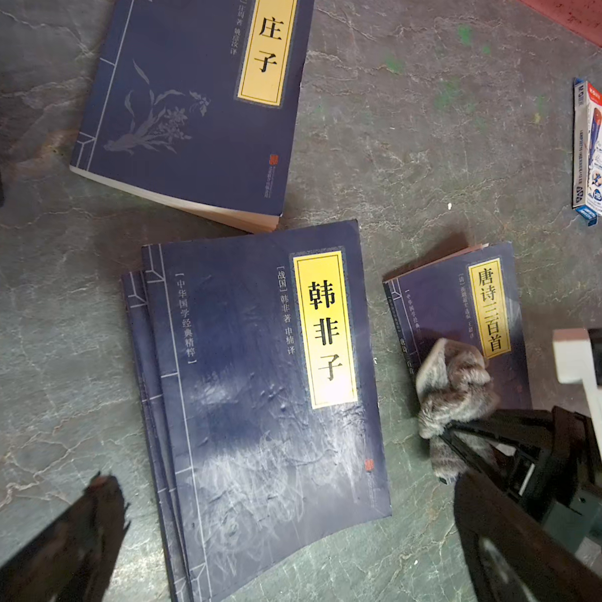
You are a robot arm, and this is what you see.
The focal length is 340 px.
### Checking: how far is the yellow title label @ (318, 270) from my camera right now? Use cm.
21 centimeters

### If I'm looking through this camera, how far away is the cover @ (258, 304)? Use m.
0.20 meters

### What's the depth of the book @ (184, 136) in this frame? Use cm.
22 centimeters

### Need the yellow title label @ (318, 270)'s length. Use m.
0.09 meters

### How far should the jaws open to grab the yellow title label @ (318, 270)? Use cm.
3 centimeters

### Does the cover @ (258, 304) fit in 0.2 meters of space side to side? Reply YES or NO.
YES

